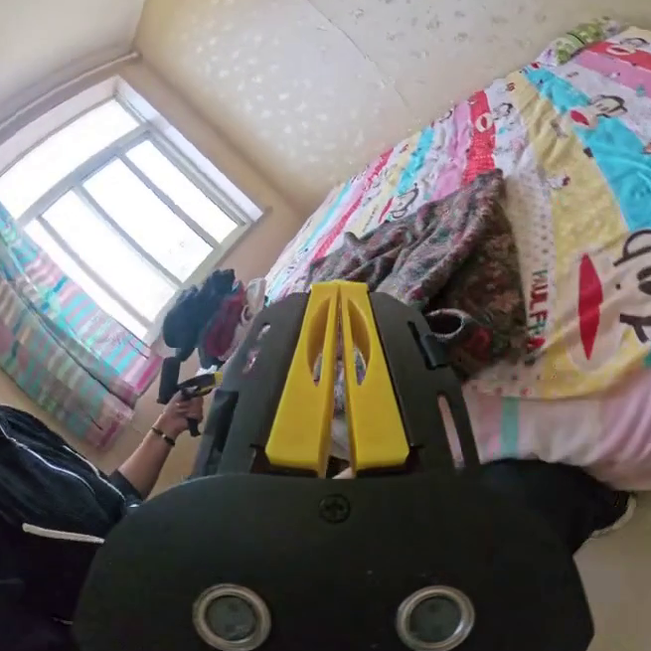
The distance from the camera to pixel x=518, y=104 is 69cm.
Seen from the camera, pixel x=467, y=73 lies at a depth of 102cm.
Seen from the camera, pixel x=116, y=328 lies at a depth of 150cm.
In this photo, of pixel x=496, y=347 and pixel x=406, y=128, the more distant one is pixel x=406, y=128.
